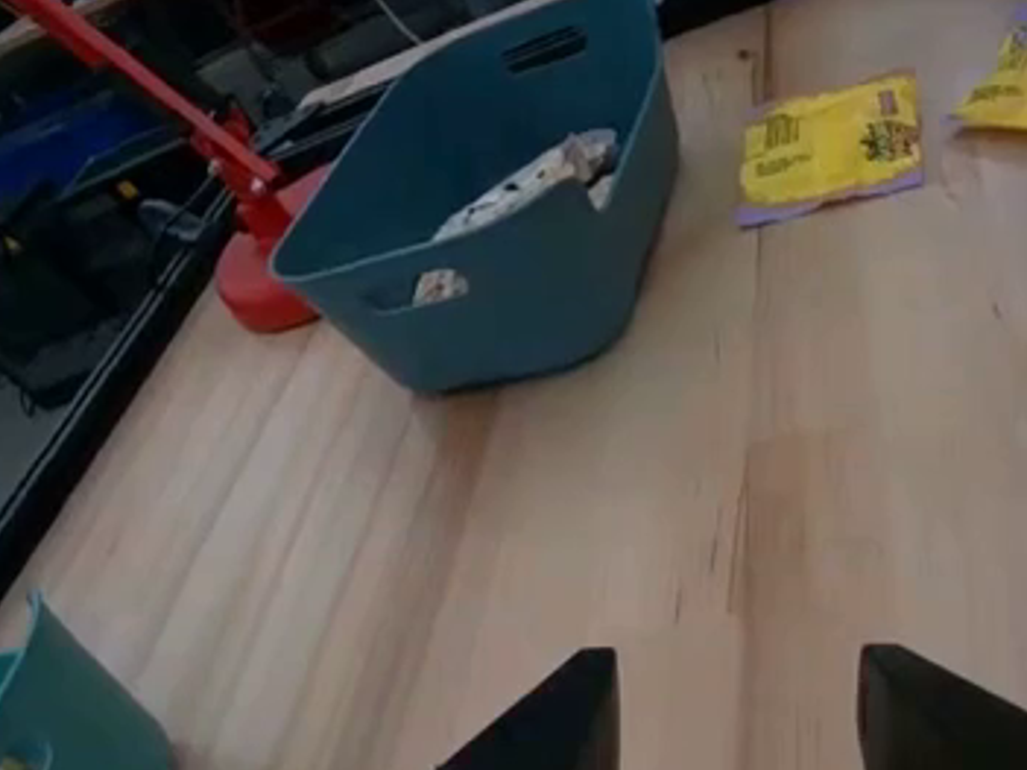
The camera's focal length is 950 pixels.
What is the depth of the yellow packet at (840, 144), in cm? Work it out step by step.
Real size ≈ 7.9 cm
Edge pixels: (741, 169), (920, 125)
Apparent size = √((920 − 741)² + (169 − 125)²) = 184 px
Depth = focal length × real size / apparent size = 950 × 7.9 / 184 = 40.8 cm
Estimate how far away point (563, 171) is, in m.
0.43
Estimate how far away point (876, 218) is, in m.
0.38
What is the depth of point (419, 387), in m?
0.42
